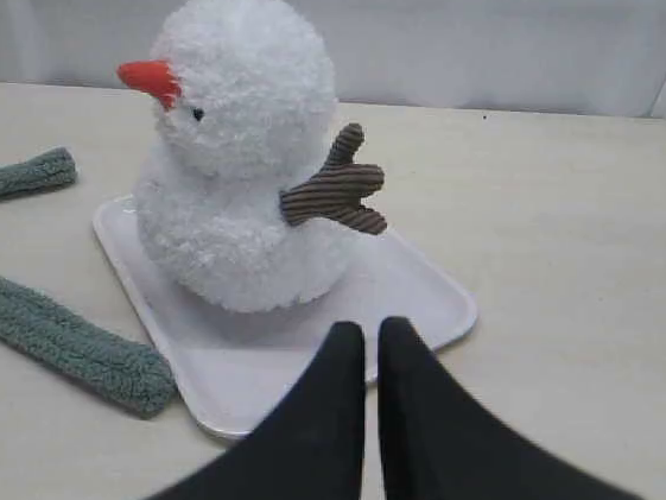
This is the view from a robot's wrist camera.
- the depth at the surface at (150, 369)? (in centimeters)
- 33.5cm.
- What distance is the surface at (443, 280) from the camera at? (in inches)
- 16.8in.
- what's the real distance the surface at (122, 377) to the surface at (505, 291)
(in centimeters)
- 26.2cm.
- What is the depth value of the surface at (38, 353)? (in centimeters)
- 35.5cm.
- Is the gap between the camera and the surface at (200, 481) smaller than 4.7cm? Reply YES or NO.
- NO.
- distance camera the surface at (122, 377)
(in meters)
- 0.343m.
